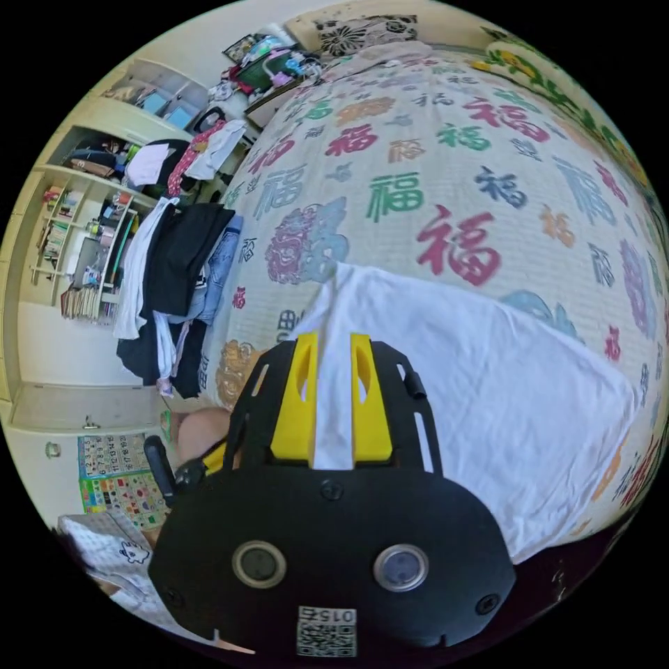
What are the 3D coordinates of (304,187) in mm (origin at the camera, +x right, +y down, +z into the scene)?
(-62, -293, 309)

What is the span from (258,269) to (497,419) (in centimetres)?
42.5

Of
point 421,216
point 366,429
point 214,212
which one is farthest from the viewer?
point 214,212

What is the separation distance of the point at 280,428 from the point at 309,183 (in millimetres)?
412

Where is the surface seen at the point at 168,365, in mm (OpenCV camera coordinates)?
(-336, 51, 305)

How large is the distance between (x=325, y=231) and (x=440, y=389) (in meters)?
0.269

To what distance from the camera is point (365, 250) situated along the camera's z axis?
0.243 metres

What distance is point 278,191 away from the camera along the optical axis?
13.57 inches

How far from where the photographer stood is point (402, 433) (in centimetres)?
6.4

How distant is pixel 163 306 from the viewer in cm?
25.8

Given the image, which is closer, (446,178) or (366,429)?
(366,429)

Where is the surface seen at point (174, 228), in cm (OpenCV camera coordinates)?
(-30.0, -20.6, 25.2)

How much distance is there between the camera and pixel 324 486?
0.149 feet

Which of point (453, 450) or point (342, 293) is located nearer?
point (453, 450)

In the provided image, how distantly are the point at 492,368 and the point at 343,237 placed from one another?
0.252 meters

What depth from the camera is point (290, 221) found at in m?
0.314

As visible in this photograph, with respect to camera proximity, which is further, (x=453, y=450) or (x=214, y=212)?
(x=214, y=212)

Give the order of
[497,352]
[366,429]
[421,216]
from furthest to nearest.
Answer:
[421,216]
[497,352]
[366,429]

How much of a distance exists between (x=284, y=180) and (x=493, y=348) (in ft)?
1.609

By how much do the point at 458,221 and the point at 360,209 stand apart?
0.459 feet

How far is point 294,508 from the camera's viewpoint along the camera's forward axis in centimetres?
3.9

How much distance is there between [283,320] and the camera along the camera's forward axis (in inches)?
11.67

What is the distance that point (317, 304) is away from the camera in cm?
26.8
